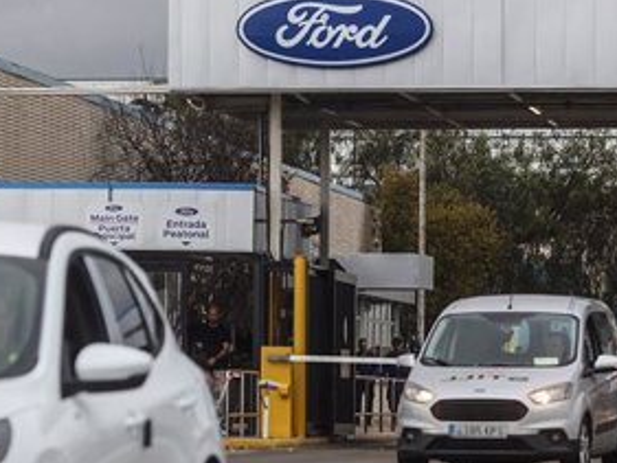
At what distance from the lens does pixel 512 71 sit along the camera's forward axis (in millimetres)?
44160

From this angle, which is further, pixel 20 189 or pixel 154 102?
pixel 154 102

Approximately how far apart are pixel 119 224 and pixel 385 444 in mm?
7376

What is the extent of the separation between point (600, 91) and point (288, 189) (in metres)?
27.4

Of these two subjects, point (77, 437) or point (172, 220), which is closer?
point (77, 437)

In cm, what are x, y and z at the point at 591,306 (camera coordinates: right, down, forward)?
(286, 76, 3269)

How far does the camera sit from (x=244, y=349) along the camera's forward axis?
52552 mm

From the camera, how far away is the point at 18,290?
11.2m

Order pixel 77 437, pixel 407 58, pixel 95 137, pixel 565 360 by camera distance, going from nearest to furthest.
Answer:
pixel 77 437, pixel 565 360, pixel 407 58, pixel 95 137

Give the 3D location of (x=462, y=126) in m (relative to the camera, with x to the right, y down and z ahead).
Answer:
(2.43, -1.67, 51.08)

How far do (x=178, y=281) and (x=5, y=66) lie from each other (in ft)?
19.5

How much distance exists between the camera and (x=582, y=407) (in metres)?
30.8

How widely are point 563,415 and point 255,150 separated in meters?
39.2

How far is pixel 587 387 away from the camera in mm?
31091

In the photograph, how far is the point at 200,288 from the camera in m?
65.1

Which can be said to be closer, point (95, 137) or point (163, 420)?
point (163, 420)

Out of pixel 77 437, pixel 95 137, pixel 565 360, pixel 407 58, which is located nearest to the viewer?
pixel 77 437

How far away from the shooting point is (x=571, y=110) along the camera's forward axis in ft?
158

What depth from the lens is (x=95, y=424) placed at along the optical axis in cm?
1098

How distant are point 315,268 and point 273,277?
91 cm

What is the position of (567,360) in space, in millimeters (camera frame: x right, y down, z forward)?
(2496, 1250, 31163)

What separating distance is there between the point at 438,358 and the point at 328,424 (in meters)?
14.9

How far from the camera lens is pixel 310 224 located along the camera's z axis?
48.3m
